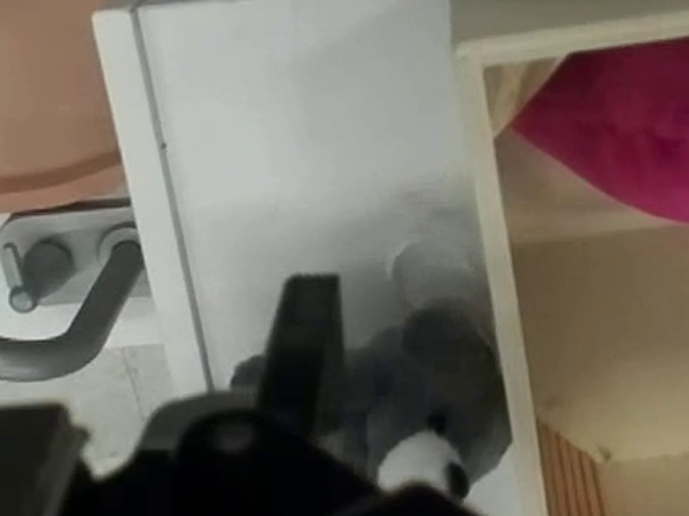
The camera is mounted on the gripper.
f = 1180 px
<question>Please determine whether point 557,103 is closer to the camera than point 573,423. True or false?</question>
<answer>true</answer>
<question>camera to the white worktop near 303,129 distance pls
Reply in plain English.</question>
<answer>The camera sees the white worktop near 303,129 at a depth of 266 mm.</answer>
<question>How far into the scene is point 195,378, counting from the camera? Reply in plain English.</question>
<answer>Point 195,378 sits 292 mm from the camera.</answer>
